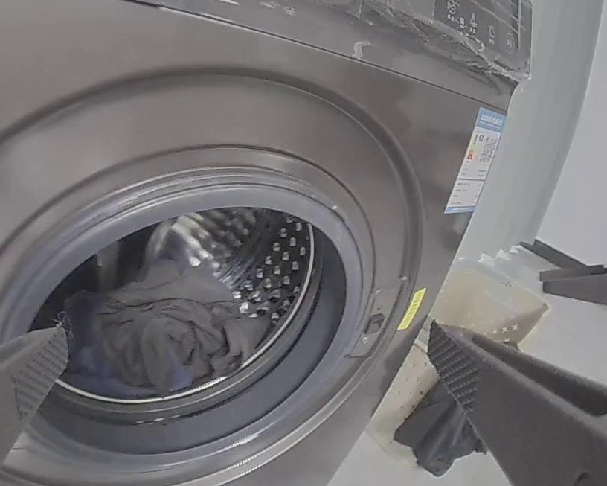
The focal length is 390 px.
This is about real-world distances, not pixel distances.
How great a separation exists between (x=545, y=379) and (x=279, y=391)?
1.273ft

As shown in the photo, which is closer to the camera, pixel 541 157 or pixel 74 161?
pixel 74 161

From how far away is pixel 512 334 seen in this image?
3.164 ft

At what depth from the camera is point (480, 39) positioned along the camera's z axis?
28.9cm

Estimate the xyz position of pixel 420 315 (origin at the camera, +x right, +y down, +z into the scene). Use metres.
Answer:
(0.144, 0.093, 0.487)

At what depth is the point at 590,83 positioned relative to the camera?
77.35 inches

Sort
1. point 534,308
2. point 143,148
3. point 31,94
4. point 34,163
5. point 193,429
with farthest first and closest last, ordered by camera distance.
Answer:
point 534,308, point 193,429, point 143,148, point 34,163, point 31,94

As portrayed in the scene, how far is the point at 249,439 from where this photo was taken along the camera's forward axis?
42.8 centimetres

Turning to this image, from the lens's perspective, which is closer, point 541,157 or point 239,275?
point 239,275

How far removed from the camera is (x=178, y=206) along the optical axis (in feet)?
0.74

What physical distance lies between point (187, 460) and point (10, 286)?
0.29m

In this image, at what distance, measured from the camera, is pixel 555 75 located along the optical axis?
5.341 feet

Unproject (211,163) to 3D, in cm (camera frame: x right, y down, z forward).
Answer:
(-5.7, -4.9, 23.3)

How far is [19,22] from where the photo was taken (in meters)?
0.12

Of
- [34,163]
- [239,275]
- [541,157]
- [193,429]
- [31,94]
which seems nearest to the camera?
[31,94]

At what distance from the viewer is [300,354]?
446mm

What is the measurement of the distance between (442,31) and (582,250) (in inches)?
99.08

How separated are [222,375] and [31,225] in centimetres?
32.9

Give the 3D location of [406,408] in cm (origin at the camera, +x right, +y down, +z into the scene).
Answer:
(21.2, 34.1, 79.4)

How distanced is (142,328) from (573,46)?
7.480 ft

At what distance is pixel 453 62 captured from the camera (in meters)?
0.29

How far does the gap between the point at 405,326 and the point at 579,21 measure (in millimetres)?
2115
